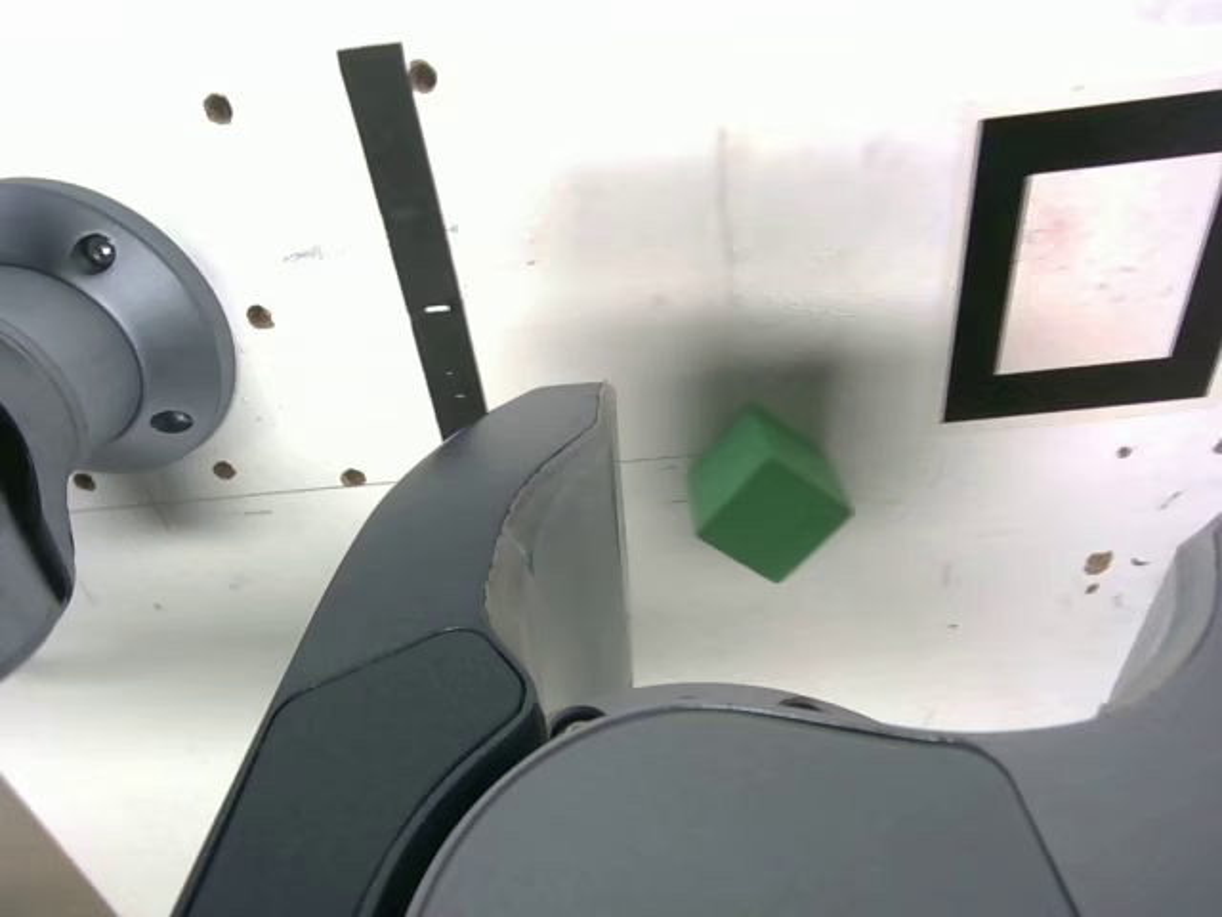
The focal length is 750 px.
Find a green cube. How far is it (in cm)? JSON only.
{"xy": [770, 501], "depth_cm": 25.0}
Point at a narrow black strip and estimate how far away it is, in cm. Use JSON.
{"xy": [379, 96], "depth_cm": 22.3}
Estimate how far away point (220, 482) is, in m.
0.295
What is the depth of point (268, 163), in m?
0.233
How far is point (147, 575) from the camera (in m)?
0.320
